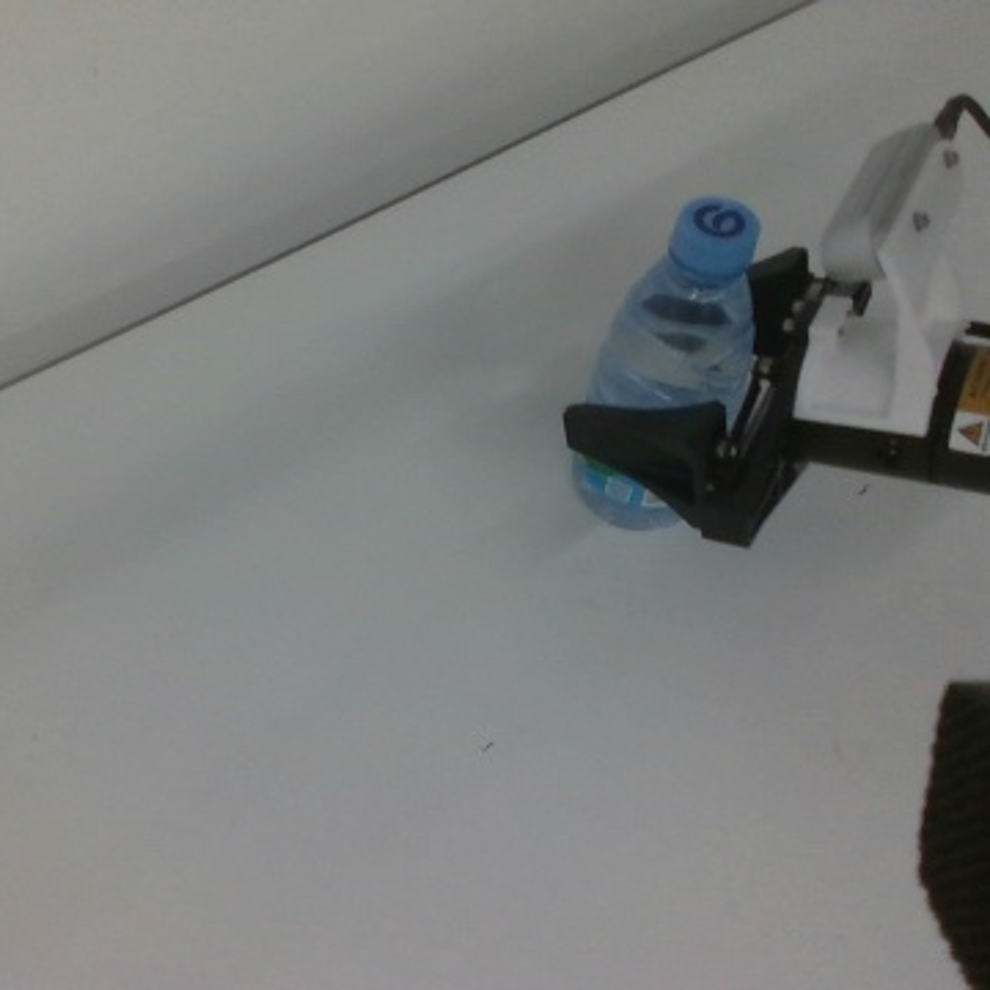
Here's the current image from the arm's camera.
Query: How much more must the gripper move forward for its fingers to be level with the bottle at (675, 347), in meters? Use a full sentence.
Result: Only counting the approach direction, the bottle at (675, 347) is forward of the fingertip plane by 0.384 m.
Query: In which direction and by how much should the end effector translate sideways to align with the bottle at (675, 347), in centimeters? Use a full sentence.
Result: The lateral offset of the bottle at (675, 347) from the gripper fingertips is 11.3 cm right.
